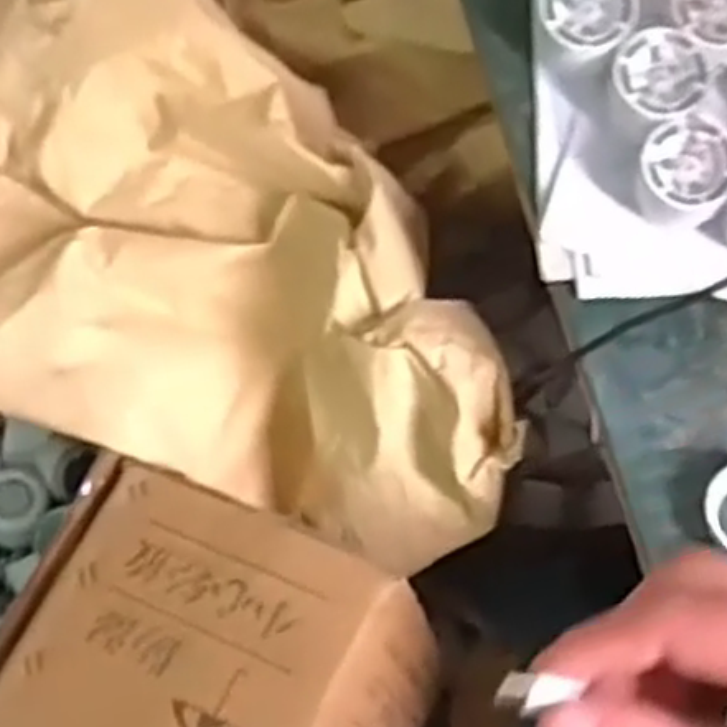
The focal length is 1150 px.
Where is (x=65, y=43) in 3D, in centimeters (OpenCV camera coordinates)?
(-21.9, -23.5, 89.0)

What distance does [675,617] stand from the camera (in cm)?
28.3

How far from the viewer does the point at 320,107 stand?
2.879ft

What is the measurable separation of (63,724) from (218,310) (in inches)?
13.03

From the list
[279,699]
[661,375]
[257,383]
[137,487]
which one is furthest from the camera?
[257,383]

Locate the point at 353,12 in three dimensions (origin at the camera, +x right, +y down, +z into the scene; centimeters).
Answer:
(-0.6, -26.3, 89.4)

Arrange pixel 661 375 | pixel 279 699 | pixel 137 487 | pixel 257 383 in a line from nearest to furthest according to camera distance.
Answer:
pixel 661 375 → pixel 279 699 → pixel 137 487 → pixel 257 383

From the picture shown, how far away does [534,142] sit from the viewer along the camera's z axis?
0.697 meters

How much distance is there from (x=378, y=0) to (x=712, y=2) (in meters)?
0.294

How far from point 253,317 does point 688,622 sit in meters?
0.672

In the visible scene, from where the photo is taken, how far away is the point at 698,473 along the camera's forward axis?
2.060 feet

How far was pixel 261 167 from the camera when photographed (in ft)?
2.845

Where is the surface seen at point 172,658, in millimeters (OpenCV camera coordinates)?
(-125, 195, 757)

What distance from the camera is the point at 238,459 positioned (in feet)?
3.013

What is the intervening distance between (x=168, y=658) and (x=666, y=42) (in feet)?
1.614

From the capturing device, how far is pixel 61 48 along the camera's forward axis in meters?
0.891

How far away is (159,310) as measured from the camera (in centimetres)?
89.2

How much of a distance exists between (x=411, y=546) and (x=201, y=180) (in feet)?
1.076

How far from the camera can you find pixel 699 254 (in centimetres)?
66.0

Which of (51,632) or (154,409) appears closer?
(51,632)

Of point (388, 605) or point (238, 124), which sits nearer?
point (388, 605)

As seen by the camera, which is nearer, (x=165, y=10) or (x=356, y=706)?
(x=356, y=706)

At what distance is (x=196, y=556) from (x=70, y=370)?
174mm
